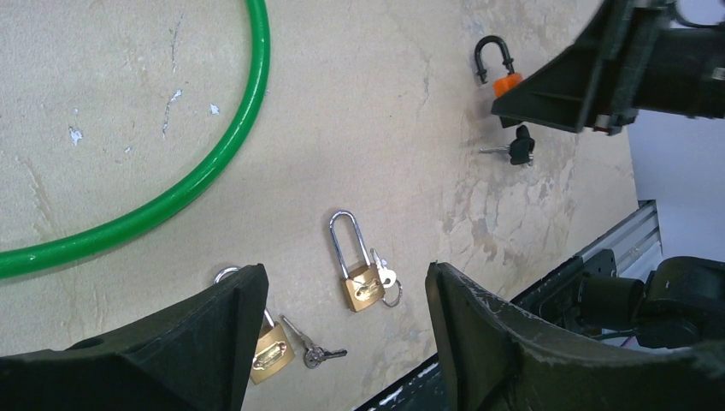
closer to viewer point (222, 237) vs the black-headed key near (517, 153):
point (222, 237)
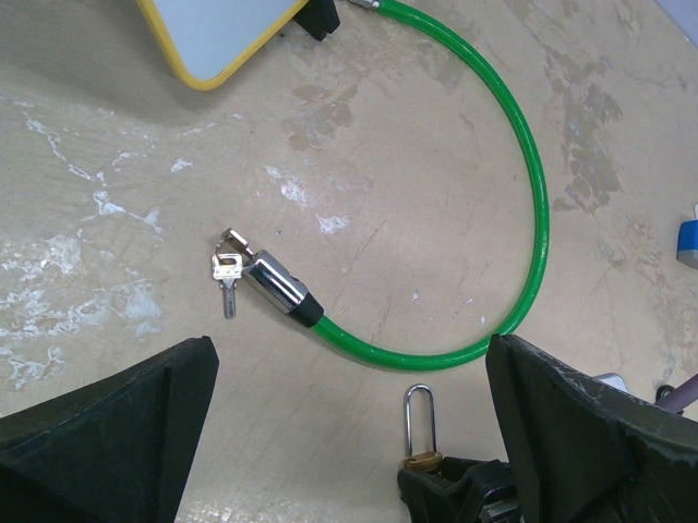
closer to viewer the shackle near (419, 414) vs point (72, 186):
point (72, 186)
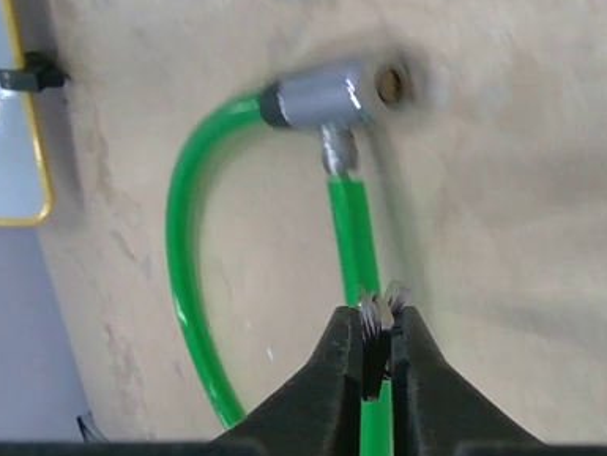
closer to viewer point (212, 292) vs point (71, 250):
point (212, 292)
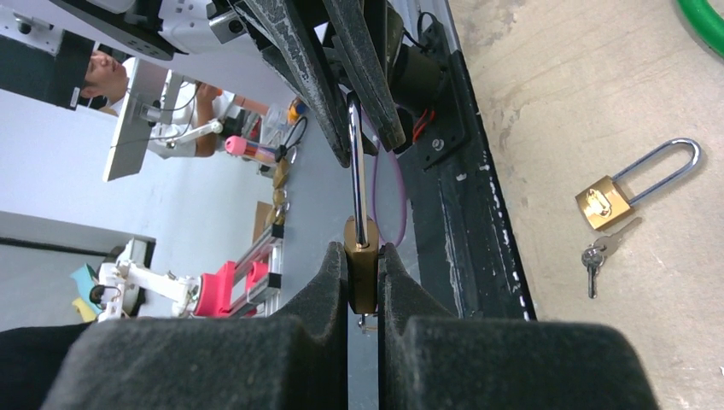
closer to viewer point (95, 85) vs the small brass padlock near (362, 273):
the small brass padlock near (362, 273)
